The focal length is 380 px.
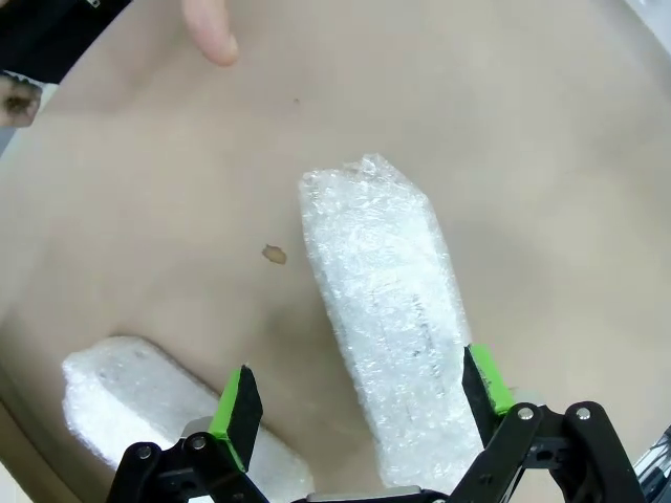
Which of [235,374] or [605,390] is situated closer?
[235,374]

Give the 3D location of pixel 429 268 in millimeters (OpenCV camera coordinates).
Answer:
(39, 5, 153)

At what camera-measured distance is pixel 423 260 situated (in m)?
0.15

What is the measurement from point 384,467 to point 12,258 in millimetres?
343

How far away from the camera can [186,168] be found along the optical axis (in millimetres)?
236

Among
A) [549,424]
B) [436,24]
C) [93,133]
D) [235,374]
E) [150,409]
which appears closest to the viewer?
[549,424]

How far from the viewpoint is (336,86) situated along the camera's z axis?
226mm

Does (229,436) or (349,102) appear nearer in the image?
(229,436)

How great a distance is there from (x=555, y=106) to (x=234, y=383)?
255mm

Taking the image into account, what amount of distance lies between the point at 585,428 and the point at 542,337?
16.5 cm

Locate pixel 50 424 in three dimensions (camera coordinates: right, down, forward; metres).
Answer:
(-0.273, 0.163, 0.264)

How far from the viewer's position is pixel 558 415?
0.303 feet

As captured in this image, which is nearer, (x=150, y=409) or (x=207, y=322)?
(x=150, y=409)

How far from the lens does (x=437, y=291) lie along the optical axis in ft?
0.51

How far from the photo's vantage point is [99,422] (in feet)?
0.56

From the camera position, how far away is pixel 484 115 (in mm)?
221

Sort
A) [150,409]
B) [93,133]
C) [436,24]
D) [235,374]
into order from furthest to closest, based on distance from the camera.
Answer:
[93,133] > [436,24] > [150,409] > [235,374]

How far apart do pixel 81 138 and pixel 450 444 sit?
32.1 cm

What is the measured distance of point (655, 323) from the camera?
221mm

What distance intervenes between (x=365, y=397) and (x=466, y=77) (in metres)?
0.20

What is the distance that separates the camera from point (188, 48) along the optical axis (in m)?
0.23

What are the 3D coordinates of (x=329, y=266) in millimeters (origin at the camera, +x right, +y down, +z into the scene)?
(-2, 5, 157)

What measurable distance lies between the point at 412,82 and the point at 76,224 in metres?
0.27
